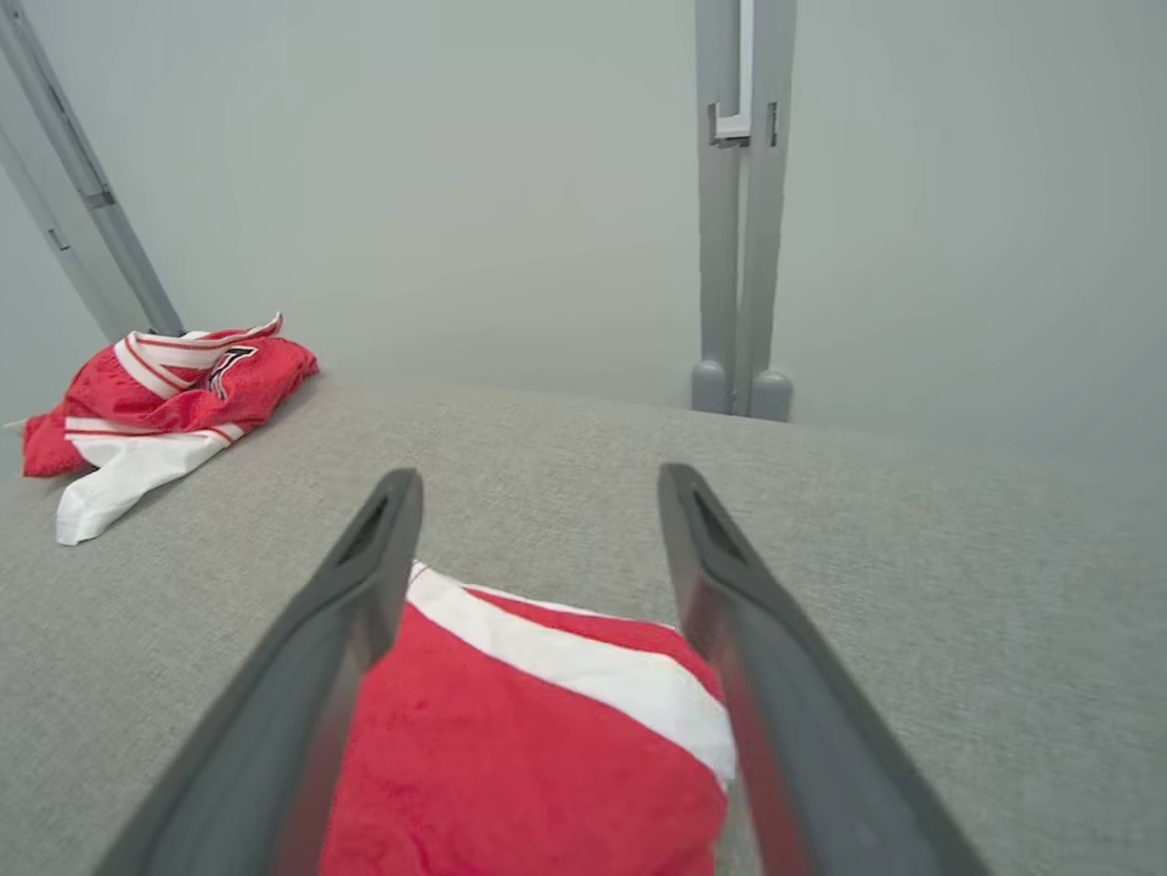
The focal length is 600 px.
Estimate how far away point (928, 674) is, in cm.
22.0
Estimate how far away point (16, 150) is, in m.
0.914
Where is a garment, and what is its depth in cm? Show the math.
Location: (170, 397)
Edge pixels: (49, 476), (281, 320)
Span in pixels = √((281 − 49)² + (476 − 320)²) = 280 px
Physical span ≈ 22.1 cm
Depth = focal length × physical span ÷ span in pixels = 600 × 22.1 ÷ 280 = 47.4 cm
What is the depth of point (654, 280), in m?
0.667
